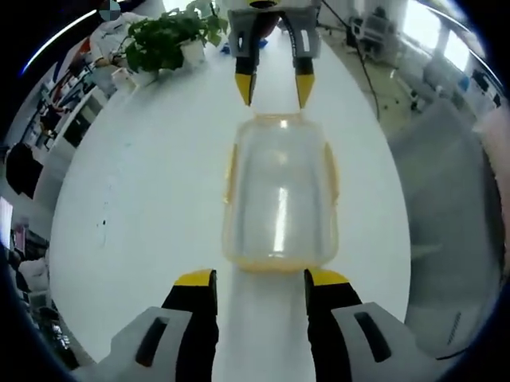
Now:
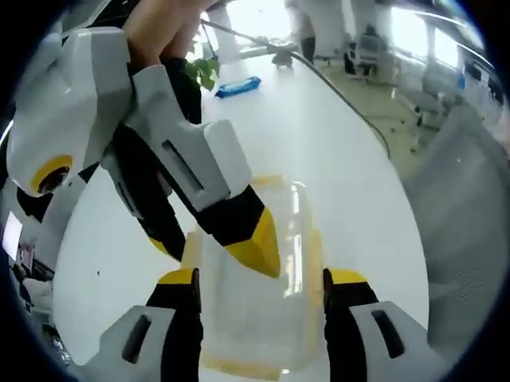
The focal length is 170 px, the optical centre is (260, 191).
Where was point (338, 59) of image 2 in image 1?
[340, 31]
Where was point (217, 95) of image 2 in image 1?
[223, 50]
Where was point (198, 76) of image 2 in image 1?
[207, 32]
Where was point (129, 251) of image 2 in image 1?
[140, 191]
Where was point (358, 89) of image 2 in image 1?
[357, 63]
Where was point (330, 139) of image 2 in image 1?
[331, 99]
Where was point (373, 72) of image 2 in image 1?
[375, 50]
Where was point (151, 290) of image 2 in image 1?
[167, 224]
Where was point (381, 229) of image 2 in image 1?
[370, 173]
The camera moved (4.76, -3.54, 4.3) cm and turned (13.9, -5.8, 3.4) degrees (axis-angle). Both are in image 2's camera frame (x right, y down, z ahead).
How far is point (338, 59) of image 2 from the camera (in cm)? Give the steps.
Match in image 1: (340, 31)
Lens distortion: too large to triangulate
Depth ≈ 247.6 cm
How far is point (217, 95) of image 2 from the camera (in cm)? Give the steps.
Match in image 1: (223, 50)
Lens distortion: too large to triangulate
Depth ≈ 57.0 cm
